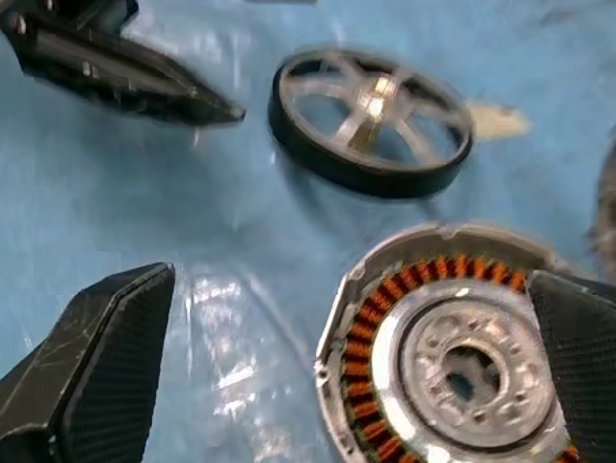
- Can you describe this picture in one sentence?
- A gripper's dark jaws are over a blue surface holding a round motor part with copper coils and a spoked wheel with a black rim.
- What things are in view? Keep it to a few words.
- Motor part with copper coils, spoked wheel, black pointed tool, gripper jaws
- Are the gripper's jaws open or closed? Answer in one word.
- Open
- i need the depth for the rotor located at x=373, y=120
In cm, please.
- Approximately 20.7 centimetres
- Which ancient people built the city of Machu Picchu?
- The Inca built Machu Picchu.
